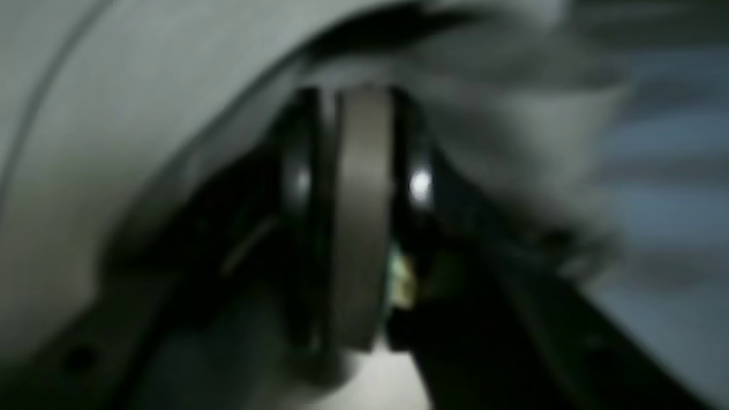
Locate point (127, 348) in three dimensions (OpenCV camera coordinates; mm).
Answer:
(-24, 15, 65)

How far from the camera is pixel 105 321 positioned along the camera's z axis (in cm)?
6.8

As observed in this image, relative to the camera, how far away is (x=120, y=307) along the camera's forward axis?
0.231ft

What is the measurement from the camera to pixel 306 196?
9.4 centimetres

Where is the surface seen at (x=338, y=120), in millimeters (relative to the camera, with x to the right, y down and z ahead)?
(-4, -13, 98)

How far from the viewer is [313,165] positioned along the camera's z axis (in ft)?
0.31

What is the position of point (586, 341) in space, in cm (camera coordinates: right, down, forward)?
(2.3, 1.4, 6.7)

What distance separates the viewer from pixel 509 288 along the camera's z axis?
0.241ft

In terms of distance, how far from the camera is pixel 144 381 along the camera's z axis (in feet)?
0.21

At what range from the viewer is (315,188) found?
3.74 inches

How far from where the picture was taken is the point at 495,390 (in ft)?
0.24

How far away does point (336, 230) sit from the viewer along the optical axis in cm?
9.5
